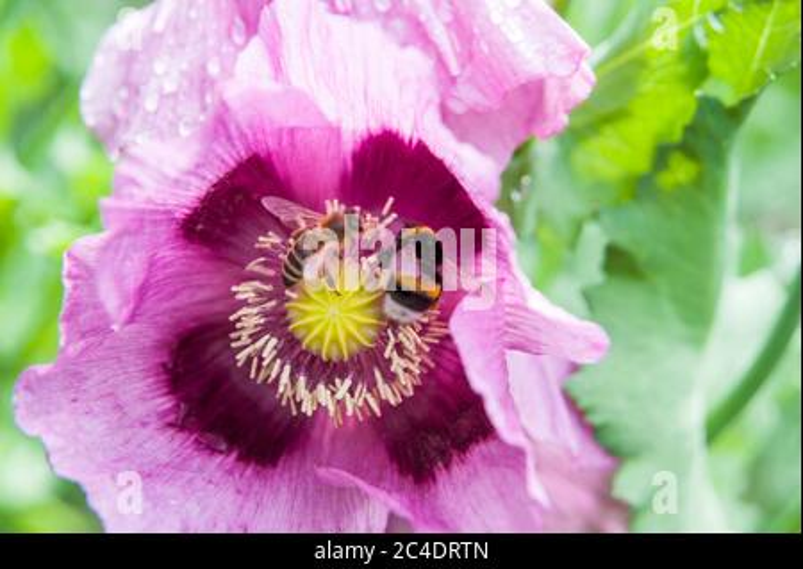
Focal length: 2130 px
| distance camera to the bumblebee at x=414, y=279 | 12 inches |
